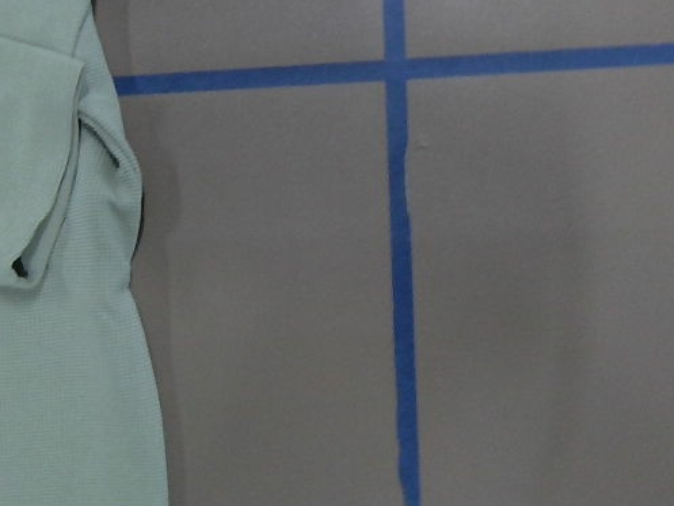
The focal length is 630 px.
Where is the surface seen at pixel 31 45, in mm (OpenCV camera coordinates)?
(-151, -103, 302)

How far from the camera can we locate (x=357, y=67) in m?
0.30

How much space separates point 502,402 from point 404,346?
0.05 metres

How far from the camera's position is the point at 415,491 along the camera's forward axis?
29.8 cm

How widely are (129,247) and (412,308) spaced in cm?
14.0

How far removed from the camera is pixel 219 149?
0.30m

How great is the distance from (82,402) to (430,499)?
6.84 inches

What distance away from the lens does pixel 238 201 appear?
0.30m

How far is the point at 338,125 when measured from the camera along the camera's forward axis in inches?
11.81

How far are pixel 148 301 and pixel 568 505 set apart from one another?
21.8 centimetres

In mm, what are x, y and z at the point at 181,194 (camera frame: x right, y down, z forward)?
(-77, -29, 305)

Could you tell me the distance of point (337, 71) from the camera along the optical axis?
0.30 m

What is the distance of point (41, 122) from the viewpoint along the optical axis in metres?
0.30

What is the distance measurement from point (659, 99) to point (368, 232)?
0.15 metres

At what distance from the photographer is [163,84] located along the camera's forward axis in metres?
0.31

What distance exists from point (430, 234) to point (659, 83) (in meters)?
0.12

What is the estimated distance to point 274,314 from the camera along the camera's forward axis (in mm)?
302

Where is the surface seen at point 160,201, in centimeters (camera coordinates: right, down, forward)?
(-8.7, -2.5, 30.6)
